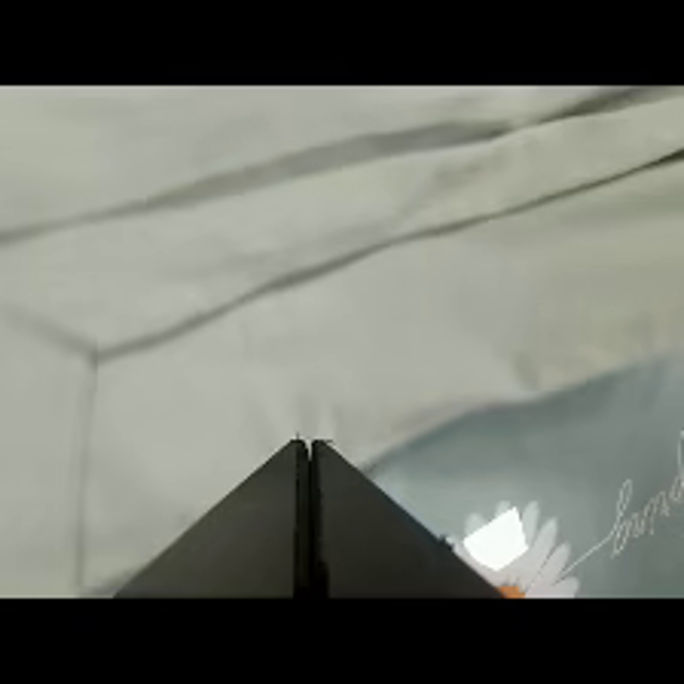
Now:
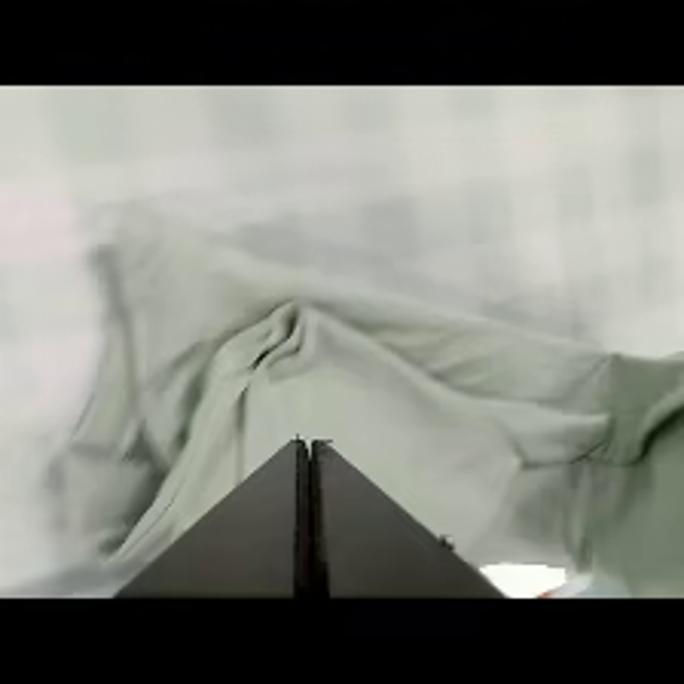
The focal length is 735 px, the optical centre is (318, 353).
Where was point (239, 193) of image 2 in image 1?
out of view
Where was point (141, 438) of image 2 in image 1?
out of view
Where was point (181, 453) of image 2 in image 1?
out of view
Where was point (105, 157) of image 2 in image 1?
out of view
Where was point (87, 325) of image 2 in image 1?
out of view
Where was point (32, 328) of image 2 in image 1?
out of view
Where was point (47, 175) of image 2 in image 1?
out of view
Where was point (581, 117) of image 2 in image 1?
out of view
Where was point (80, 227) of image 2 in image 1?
out of view
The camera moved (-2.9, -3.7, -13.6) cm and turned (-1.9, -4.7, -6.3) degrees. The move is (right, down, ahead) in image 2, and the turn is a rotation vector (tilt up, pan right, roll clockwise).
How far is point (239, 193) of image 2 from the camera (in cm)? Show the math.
In image 1: out of view, so can't triangulate
Depth by eye: about 37.3 cm
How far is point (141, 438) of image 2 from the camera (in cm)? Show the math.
In image 1: out of view, so can't triangulate
Depth by eye: about 36.6 cm
